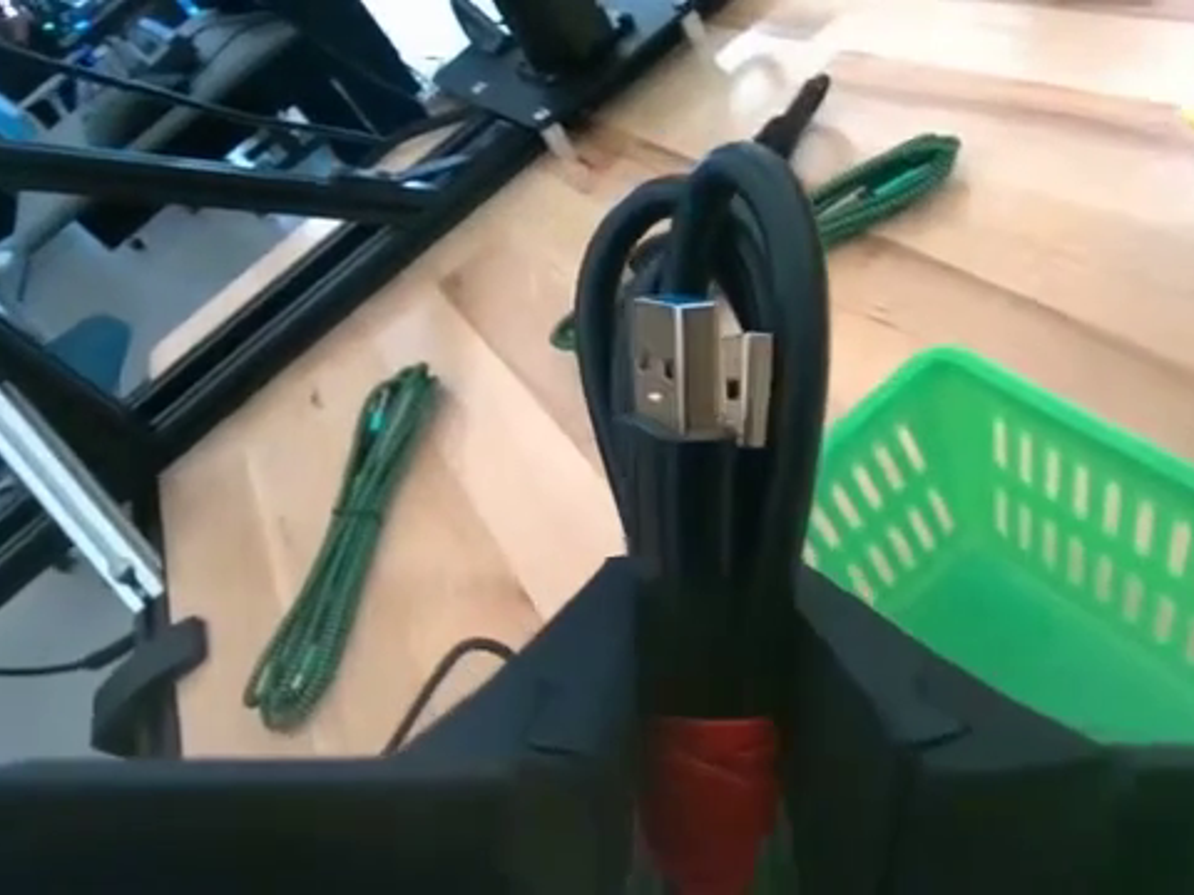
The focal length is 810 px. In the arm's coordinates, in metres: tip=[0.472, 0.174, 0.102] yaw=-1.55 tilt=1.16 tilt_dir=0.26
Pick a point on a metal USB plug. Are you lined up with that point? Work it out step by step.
Metal USB plug: pixel (702, 371)
Spot straight below the gripper: (707, 589)
Error right in the image ≈ 0.016 m
Error up in the image ≈ 0.002 m
Image right, in the arm's axes = (cos(yaw), sin(yaw)) = (cos(-1.55), sin(-1.55)) = (0.021, -1.000)
Image up, in the arm's axes = (-sin(yaw), cos(yaw)) = (1.000, 0.021)
Move = error right × image right + error up × image up = 0.016 × (0.021, -1.000) + 0.002 × (1.000, 0.021) = (0.002, -0.016) m
New position = tip + move = (0.472, 0.174) + (0.002, -0.016) = (0.474, 0.158) m
Length of the move = √(0.002² + (-0.016)²) = 0.016 m
Lined up (within 0.02 m)? 0.016 < 0.02, so yes
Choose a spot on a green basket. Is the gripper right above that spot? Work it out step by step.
Green basket: pixel (1157, 607)
Spot straight below the gripper: (707, 589)
Error right in the image ≈ 0.063 m
Error up in the image ≈ 0.028 m, after correcting for the viewing angle (in raw pixels, the point is below the landing spot)
Image right, in the arm's axes = (cos(yaw), sin(yaw)) = (cos(-1.55), sin(-1.55)) = (0.021, -1.000)
Image up, in the arm's axes = (-sin(yaw), cos(yaw)) = (1.000, 0.021)
Move = error right × image right + error up × image up = 0.063 × (0.021, -1.000) + 0.028 × (1.000, 0.021) = (0.029, -0.062) m
New position = tip + move = (0.472, 0.174) + (0.029, -0.062) = (0.501, 0.112) m
Length of the move = √(0.029² + (-0.062)²) = 0.068 m
Lined up (within 0.02 m)? 0.068 ≥ 0.02, so no
